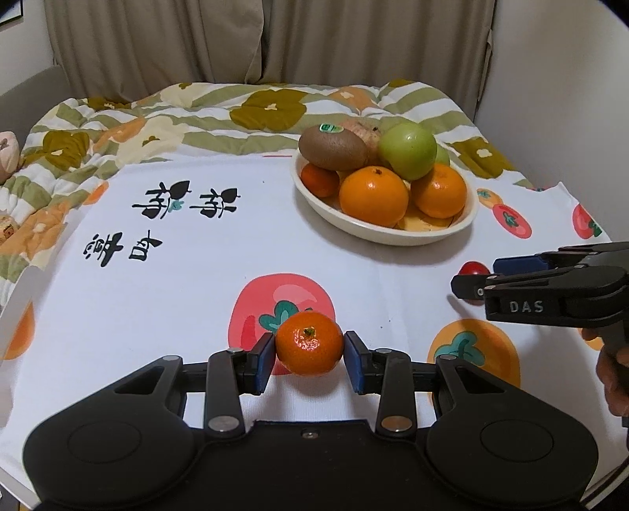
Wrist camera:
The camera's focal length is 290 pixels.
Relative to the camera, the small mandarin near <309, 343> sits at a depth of 5 in.
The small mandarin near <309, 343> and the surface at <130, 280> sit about 7 in from each other.
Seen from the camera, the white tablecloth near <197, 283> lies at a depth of 9 in.
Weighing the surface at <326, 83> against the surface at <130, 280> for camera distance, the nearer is the surface at <130, 280>.
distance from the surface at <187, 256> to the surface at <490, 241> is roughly 12 in
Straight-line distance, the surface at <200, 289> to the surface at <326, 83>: 51 in.
